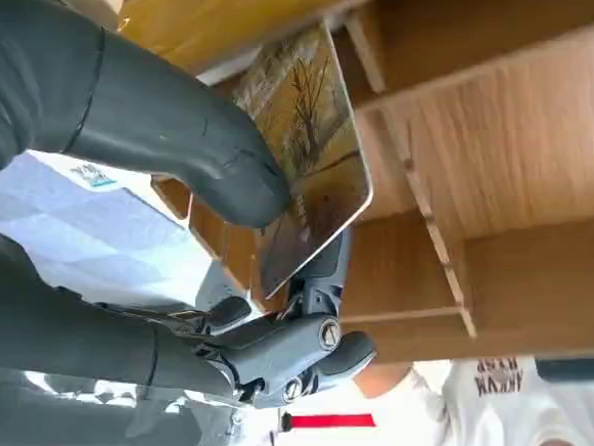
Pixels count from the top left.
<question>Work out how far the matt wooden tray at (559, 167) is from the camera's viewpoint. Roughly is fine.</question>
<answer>It's about 21 cm away.</answer>
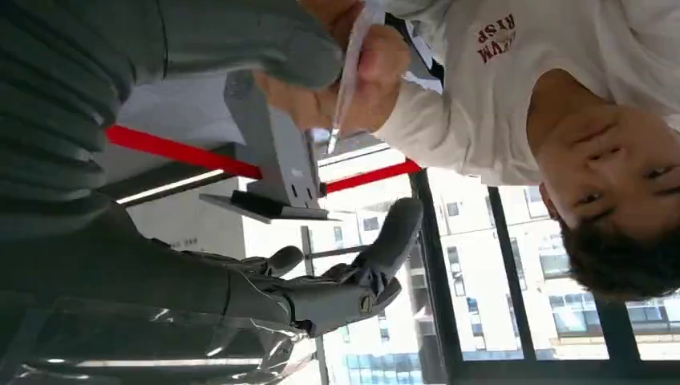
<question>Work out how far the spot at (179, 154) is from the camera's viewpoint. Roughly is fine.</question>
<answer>It's about 91 cm away.</answer>
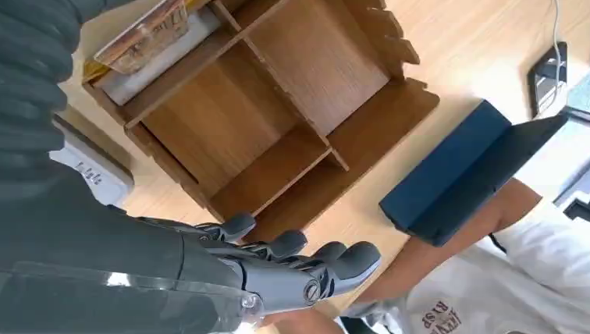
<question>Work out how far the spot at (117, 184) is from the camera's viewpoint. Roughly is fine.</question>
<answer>It's about 29 cm away.</answer>
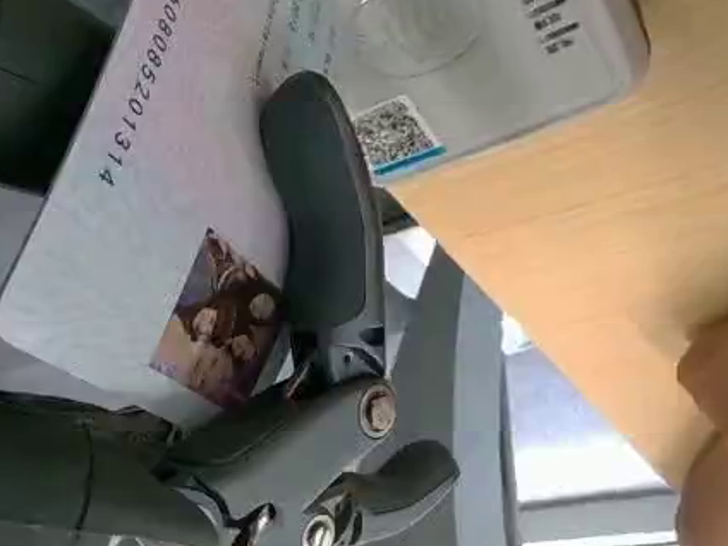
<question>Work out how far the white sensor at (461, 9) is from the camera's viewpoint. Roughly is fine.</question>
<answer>It's about 17 cm away.</answer>
